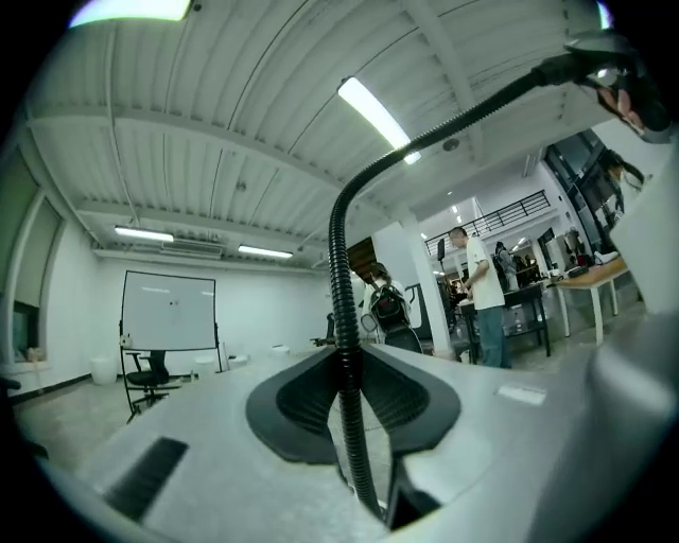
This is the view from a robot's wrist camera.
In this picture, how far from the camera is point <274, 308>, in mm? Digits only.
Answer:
4098
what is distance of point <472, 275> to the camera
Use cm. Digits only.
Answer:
139.4
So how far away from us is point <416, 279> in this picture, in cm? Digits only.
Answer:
307.9
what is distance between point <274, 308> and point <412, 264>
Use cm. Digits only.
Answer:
363.9
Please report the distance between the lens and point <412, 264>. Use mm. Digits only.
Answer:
3117
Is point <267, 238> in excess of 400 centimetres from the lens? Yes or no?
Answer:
no
